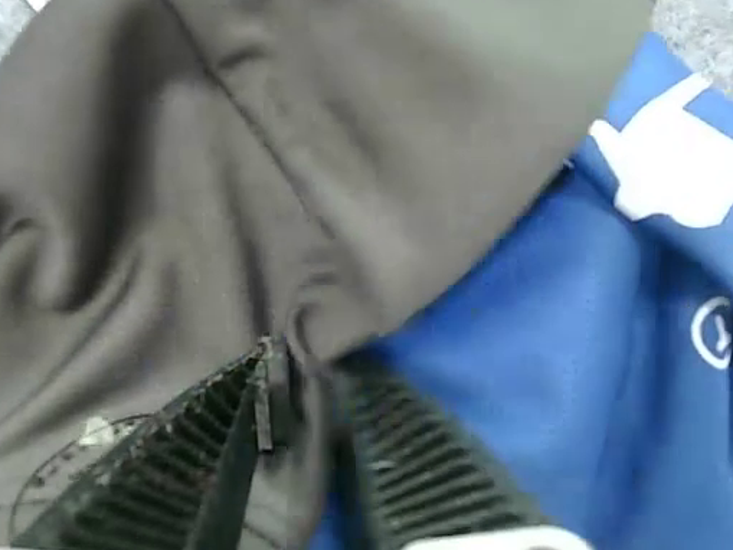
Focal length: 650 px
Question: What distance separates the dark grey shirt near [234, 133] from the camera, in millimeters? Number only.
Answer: 140

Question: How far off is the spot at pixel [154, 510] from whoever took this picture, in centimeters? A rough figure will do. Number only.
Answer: 9

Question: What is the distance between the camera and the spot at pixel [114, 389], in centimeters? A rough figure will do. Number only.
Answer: 14

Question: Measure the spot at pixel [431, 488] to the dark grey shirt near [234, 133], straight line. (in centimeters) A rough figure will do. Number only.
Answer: 9

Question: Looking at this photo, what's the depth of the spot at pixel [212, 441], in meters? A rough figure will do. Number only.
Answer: 0.10

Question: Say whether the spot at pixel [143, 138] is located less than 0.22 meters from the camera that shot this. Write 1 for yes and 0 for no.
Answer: 1

